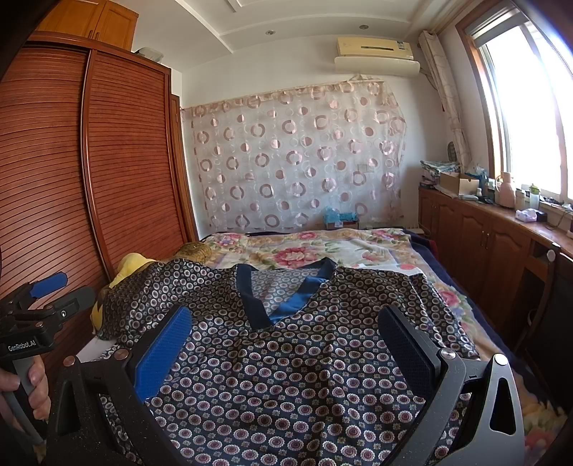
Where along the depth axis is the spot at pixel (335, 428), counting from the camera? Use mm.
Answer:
Looks like 156 mm.
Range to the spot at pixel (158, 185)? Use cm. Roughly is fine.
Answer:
The camera is 113 cm from the spot at pixel (158, 185).
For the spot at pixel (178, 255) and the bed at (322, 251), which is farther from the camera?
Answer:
Probably the bed at (322, 251).
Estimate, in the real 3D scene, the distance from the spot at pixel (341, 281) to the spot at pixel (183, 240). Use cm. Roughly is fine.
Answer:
They're about 126 cm apart.
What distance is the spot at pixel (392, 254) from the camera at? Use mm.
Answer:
About 1074 mm from the camera.
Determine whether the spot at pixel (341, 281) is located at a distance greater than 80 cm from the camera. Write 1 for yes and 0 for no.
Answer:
0
